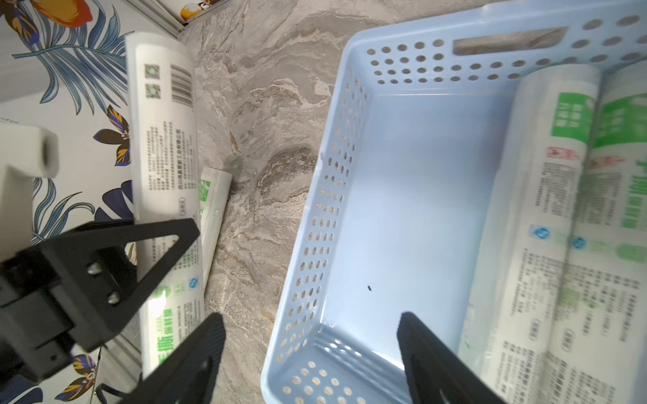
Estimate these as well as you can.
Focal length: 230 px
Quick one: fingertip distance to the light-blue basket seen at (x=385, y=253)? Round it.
18 centimeters
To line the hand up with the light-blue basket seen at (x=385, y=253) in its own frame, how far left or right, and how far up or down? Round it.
8 centimeters right; 8 centimeters down
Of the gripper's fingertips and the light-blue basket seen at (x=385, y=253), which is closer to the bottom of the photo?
the gripper's fingertips
